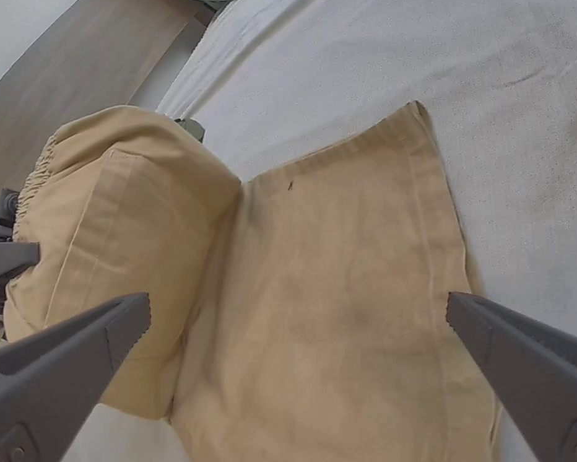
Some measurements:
How far does the spot at [525, 296] lie from the point of view of this shot?
A) 13 centimeters
B) 19 centimeters
C) 27 centimeters
D) 9 centimeters
A
For the spot at [282, 106] and the spot at [399, 347], whose distance to the camera is larger?
A) the spot at [282, 106]
B) the spot at [399, 347]
A
Give me the range from the camera to the spot at [352, 173].
A) 25 centimeters
B) 75 centimeters
C) 43 centimeters
A
So how far away from us is the spot at [480, 94] in this picture?
A) 18 centimeters
B) 33 centimeters
C) 61 centimeters
D) 10 centimeters
A
the depth at the spot at [404, 136]?
A) 10 centimeters
B) 43 centimeters
C) 21 centimeters
C
Has the spot at [129, 86] got more than 50 centimeters of space between it and the camera?
A) Yes
B) No
A
how far apart the spot at [480, 94] and the spot at [399, 347]
A) 10 centimeters
B) 17 centimeters
C) 27 centimeters
B
